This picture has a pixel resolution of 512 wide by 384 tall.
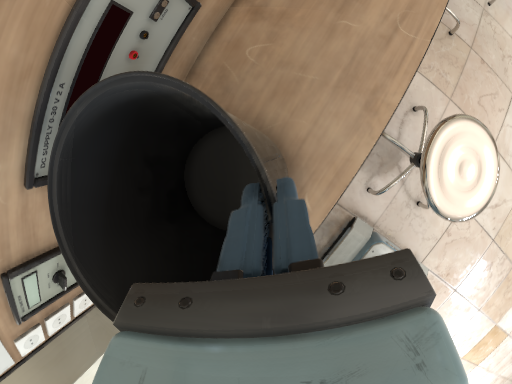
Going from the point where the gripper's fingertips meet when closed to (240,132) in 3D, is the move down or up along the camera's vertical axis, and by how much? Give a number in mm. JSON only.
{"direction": "up", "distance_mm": 36}

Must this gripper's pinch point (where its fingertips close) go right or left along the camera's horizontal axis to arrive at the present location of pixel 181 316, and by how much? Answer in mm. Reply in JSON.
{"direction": "left", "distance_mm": 32}

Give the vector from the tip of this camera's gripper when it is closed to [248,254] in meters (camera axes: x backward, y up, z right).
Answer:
(0.062, -0.020, -0.014)

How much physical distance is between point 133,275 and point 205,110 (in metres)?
0.218

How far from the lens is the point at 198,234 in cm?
39.3

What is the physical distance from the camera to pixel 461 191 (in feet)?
1.689

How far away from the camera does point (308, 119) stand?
0.365m

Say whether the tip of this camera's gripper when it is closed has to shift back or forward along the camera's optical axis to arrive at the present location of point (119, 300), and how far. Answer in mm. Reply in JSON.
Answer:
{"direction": "forward", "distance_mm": 60}

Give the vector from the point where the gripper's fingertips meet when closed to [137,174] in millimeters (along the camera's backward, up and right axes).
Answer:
(-154, 30, -180)

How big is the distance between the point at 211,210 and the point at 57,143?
0.978ft

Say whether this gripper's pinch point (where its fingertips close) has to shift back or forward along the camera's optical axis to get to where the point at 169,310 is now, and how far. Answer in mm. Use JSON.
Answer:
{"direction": "back", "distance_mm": 92}

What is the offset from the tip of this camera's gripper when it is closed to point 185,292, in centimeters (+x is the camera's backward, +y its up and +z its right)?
(8.7, -2.6, -3.2)

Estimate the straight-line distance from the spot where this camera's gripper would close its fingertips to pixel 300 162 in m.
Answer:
0.243

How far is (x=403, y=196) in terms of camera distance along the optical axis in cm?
103.5

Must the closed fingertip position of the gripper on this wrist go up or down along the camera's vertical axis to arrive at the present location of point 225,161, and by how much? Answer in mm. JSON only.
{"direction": "up", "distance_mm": 58}

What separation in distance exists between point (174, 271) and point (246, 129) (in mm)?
218

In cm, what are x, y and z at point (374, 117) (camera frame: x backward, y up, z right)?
(-33.8, 12.1, 19.3)

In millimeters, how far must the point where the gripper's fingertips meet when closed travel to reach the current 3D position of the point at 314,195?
250

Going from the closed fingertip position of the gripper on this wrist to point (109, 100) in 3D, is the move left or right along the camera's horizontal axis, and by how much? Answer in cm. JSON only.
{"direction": "left", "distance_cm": 13.6}

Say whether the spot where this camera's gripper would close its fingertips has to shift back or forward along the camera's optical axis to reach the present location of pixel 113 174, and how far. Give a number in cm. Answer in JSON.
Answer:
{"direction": "forward", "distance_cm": 10.8}
